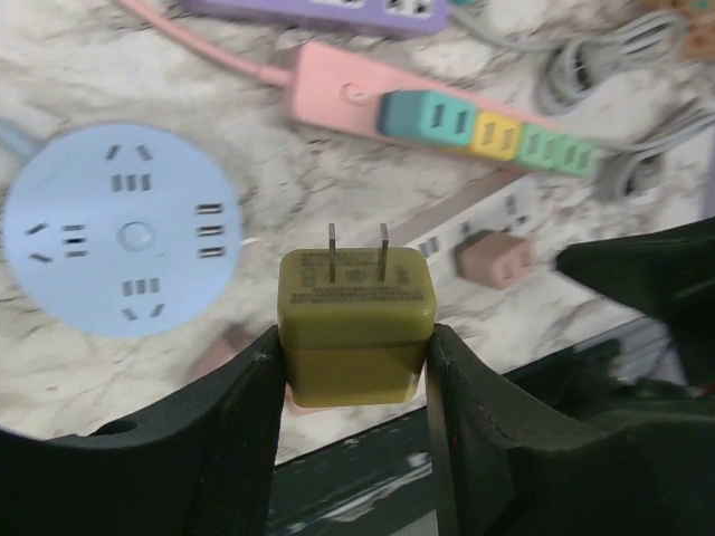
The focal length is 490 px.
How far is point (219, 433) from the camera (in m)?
0.08
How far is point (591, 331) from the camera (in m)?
0.57
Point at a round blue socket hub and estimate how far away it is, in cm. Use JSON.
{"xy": [121, 223], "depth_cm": 23.5}
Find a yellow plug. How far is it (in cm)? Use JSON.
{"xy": [354, 293], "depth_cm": 12.4}
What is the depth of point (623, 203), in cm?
53.1
